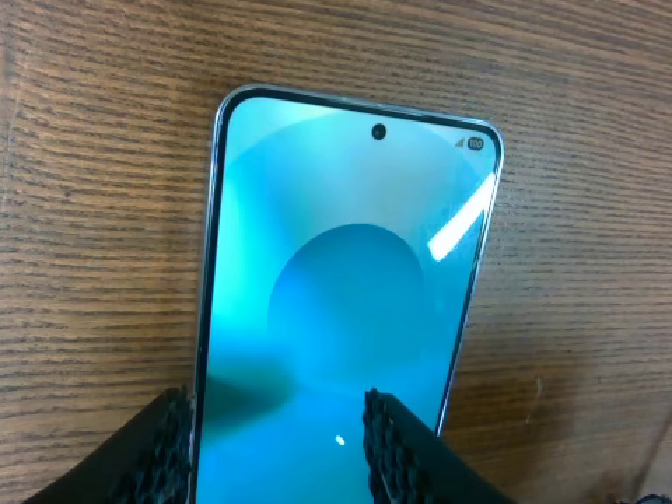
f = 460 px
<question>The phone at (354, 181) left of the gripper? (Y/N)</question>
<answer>N.</answer>
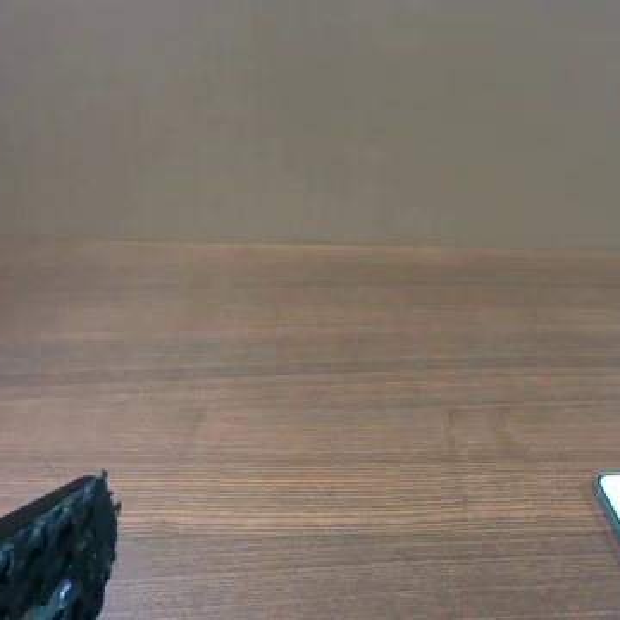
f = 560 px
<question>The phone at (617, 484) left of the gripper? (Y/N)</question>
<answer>N.</answer>
